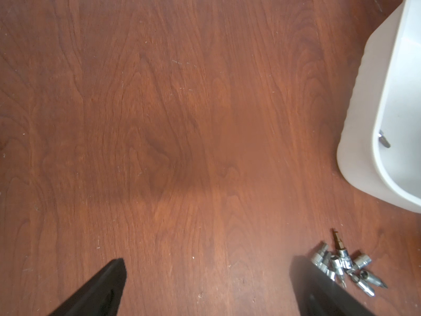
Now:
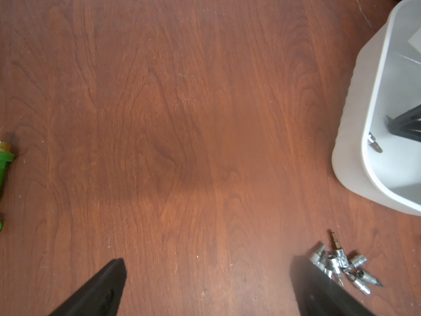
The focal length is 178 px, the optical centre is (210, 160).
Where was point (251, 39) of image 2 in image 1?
[252, 23]
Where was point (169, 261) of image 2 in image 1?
[163, 263]
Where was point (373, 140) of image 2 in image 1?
[380, 134]
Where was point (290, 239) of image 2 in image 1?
[292, 238]
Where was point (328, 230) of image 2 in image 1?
[332, 229]
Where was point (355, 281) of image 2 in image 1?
[359, 282]
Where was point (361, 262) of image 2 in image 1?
[365, 262]
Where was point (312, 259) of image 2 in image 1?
[314, 260]
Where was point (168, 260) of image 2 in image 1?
[161, 261]
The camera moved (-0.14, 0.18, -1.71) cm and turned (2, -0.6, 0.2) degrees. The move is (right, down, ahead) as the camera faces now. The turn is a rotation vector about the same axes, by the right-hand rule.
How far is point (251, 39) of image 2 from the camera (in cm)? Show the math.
Match in image 1: (252, 23)
Lens distortion: small, but non-square pixels can throw off triangulation
Estimated depth ≈ 27.7 cm
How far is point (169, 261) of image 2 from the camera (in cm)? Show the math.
Match in image 1: (163, 263)
Lens distortion: small, but non-square pixels can throw off triangulation
Estimated depth ≈ 22.1 cm
